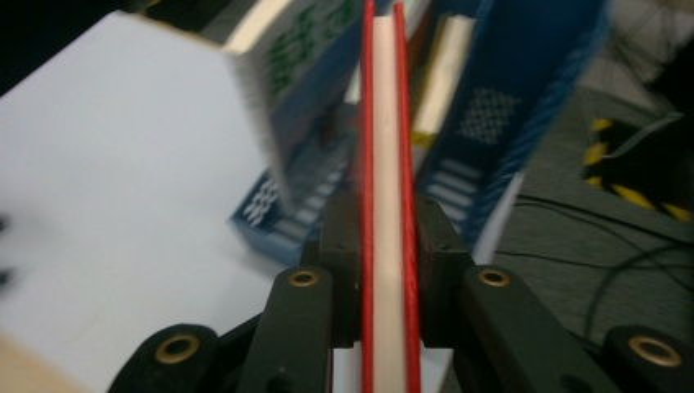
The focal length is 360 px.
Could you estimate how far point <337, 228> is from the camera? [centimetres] 8.7 centimetres
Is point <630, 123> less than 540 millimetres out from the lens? No
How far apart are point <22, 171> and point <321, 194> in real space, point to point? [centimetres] 44.3 centimetres
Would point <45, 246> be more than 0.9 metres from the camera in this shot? No
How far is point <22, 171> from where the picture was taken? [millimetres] 518 millimetres
